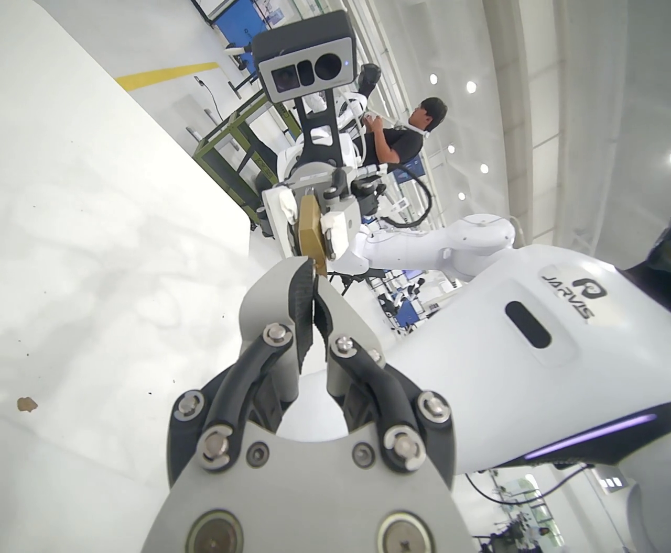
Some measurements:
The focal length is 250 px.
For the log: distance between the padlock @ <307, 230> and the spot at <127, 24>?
approx 3185 millimetres
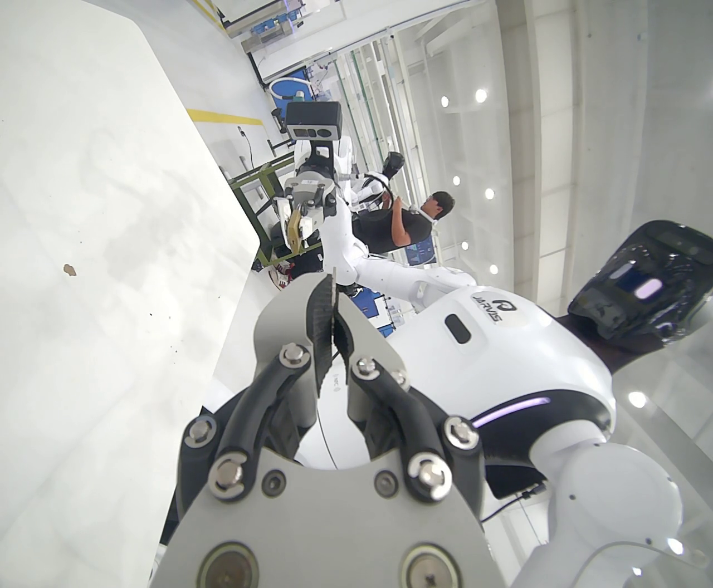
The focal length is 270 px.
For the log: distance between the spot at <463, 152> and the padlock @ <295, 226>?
approx 5578 millimetres
